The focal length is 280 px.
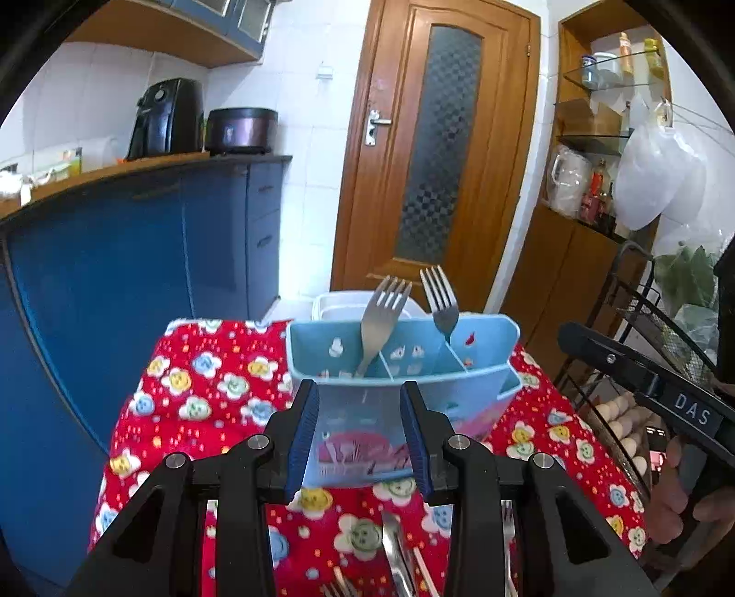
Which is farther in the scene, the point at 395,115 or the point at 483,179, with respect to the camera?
the point at 483,179

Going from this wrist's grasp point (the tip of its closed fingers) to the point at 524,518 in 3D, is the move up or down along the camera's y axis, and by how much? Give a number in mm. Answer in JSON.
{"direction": "down", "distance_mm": 17}

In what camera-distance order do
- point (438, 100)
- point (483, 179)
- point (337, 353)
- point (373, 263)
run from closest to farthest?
point (337, 353) < point (438, 100) < point (483, 179) < point (373, 263)

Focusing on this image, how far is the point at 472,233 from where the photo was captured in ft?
4.273

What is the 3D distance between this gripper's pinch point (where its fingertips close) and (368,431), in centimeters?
5.9

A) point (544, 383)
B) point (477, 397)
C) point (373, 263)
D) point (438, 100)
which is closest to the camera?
point (477, 397)

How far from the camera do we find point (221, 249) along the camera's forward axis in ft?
2.691

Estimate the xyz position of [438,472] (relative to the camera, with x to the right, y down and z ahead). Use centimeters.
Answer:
(2.1, 4.3, 6.6)

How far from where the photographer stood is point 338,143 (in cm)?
113.9

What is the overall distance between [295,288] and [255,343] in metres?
1.214

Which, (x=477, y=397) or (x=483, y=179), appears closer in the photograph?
(x=477, y=397)

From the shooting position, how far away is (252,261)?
109.9 cm

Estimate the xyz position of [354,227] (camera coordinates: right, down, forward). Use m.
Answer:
(-0.034, -0.428, 1.341)

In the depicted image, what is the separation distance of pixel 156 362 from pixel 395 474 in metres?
0.323

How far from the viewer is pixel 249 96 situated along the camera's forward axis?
3.298 feet

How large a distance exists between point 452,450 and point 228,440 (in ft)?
0.793

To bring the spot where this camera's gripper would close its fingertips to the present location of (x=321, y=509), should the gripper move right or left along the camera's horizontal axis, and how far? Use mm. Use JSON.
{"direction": "left", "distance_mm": 32}

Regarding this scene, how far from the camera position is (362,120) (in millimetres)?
1068

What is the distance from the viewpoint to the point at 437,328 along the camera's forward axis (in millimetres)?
223

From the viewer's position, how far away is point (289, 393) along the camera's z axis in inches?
12.06

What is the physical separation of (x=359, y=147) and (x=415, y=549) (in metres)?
1.361

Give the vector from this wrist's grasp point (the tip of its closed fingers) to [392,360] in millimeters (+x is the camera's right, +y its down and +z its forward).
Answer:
(25, 2, 96)

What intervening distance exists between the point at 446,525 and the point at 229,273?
37.76 inches

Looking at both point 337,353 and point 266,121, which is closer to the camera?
point 337,353

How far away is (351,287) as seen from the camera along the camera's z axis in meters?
1.509

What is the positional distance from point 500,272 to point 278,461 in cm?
153.7

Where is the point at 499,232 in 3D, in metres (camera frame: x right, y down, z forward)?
(0.697, -0.418, 1.275)
